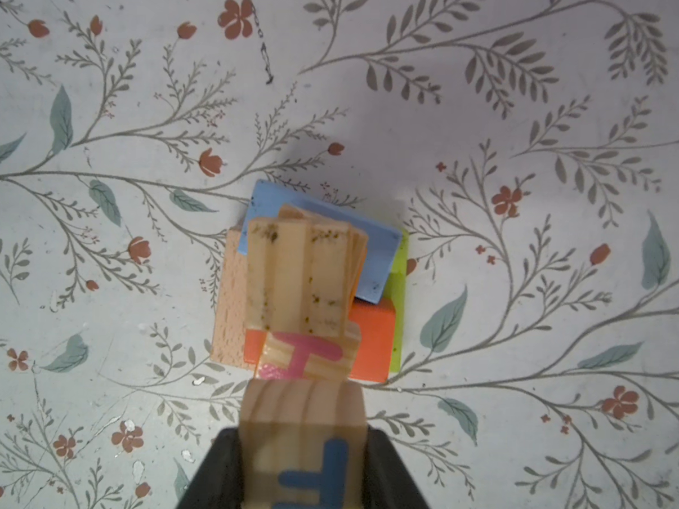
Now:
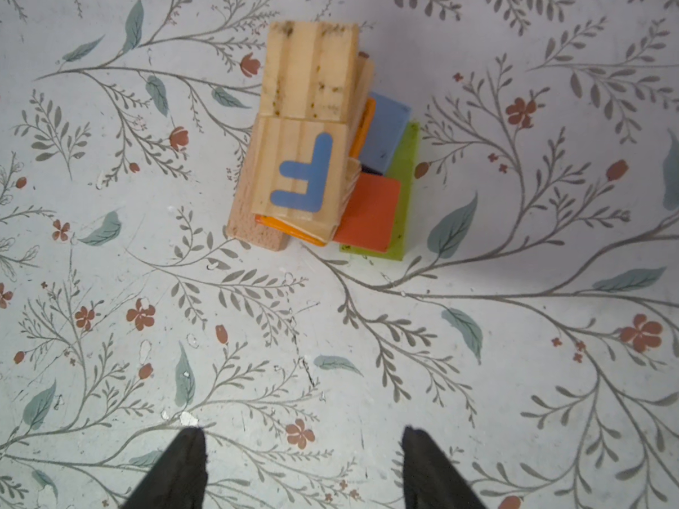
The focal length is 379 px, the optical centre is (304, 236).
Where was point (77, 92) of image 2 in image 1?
[5, 203]
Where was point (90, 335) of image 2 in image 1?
[74, 462]
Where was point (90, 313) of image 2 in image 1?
[70, 441]
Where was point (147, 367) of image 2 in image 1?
[144, 486]
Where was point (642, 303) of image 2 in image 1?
[621, 376]
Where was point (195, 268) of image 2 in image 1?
[180, 385]
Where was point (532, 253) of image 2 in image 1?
[521, 339]
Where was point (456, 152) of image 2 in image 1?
[444, 246]
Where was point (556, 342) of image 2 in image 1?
[545, 418]
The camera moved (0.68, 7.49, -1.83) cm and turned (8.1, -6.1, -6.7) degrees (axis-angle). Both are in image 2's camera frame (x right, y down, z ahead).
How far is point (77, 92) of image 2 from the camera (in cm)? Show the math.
Match in image 1: (5, 203)
Lens distortion: small, but non-square pixels can throw off triangulation
Depth ≈ 22.0 cm
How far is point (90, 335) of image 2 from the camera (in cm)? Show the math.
Match in image 1: (74, 462)
Lens distortion: small, but non-square pixels can throw off triangulation
Depth ≈ 21.7 cm
